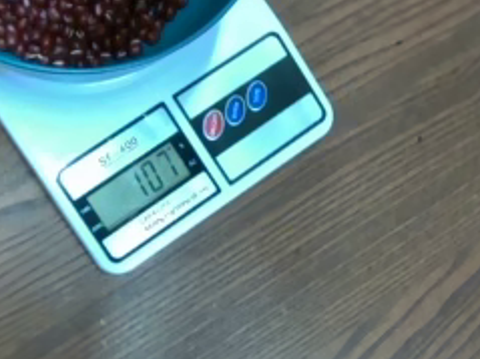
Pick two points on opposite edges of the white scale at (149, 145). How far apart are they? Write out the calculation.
Physical span ≈ 15.0 cm
Opposite edges: (31, 161), (266, 3)
Apparent span = sqrt((266 - 31)^2 + (161 - 3)^2) = 283 px
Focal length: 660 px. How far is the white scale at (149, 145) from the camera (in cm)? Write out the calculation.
Depth = focal length * physical span / apparent span = 660 * 15.0 / 283 = 35.0 cm
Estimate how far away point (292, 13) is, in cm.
37.4
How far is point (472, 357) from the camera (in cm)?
36.6
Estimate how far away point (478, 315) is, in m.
0.369
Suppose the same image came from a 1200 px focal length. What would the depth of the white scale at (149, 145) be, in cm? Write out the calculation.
Depth = focal length * physical span / apparent span = 1200 * 15.0 / 283 = 63.6 cm
